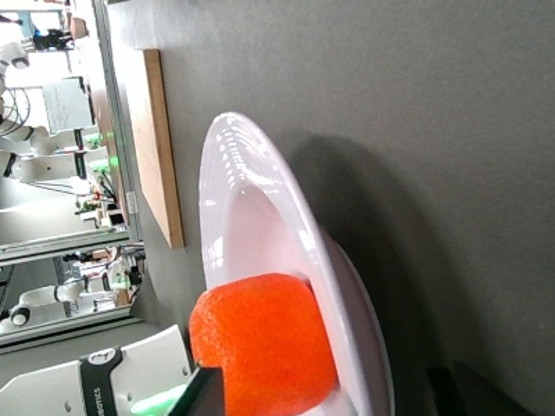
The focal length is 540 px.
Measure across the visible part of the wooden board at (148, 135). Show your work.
Actual size ~ 23.1 cm
Endpoints: (137, 52), (161, 229)
Apparent size = sqrt((161 - 137)**2 + (229 - 52)**2) = 179 px
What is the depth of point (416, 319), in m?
0.166
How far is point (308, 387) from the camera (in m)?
0.221
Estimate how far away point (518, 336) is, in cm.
12.6
